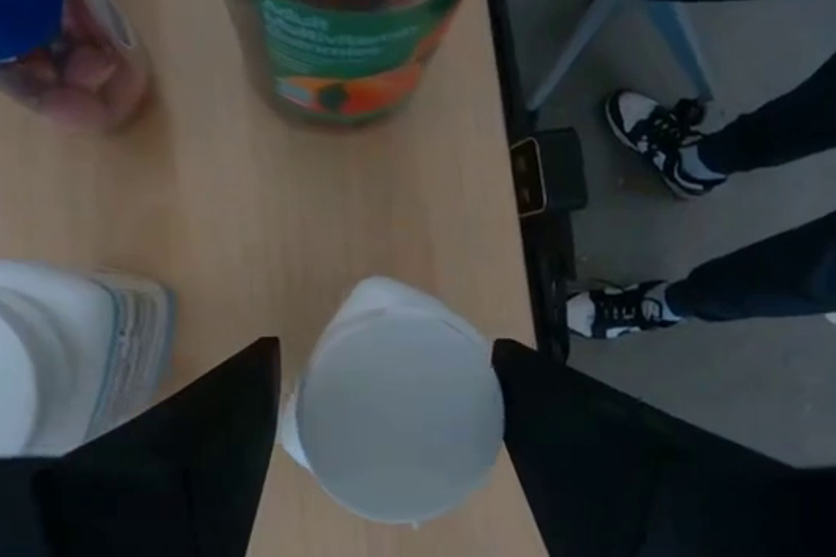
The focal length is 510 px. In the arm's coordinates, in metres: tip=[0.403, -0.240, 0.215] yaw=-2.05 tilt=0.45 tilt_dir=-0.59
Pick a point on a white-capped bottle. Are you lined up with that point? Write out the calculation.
White-capped bottle: at (402, 403)
Spot straight below the gripper: (395, 367)
Offset right in the picture ~ -0.002 m
Offset up in the picture ~ -0.005 m
Picture right, in the arm's axes = (cos(yaw), sin(yaw)) = (cos(-2.05), sin(-2.05)) = (-0.461, -0.887)
Picture up, in the arm's axes = (-sin(yaw), cos(yaw)) = (0.887, -0.461)
Move = offset right * picture right + offset up * picture up = -0.002 * (-0.461, -0.887) + (-0.005) * (0.887, -0.461) = (-0.004, 0.004) m
Goal = tip + move = (0.403, -0.240) + (-0.004, 0.004) = (0.399, -0.236) m
Length of the move = sqrt((-0.004)**2 + 0.004**2) = 0.006 m
Lined up (within 0.02 m)? 0.006 < 0.02, so yes
